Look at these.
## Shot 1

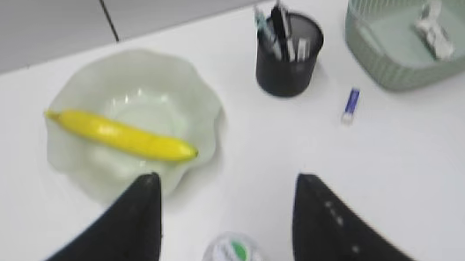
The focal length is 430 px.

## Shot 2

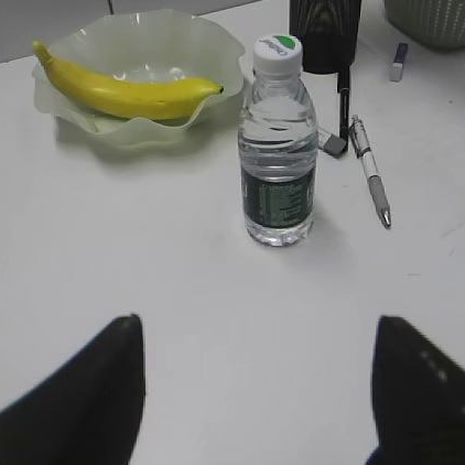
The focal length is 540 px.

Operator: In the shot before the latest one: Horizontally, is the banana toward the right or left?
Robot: left
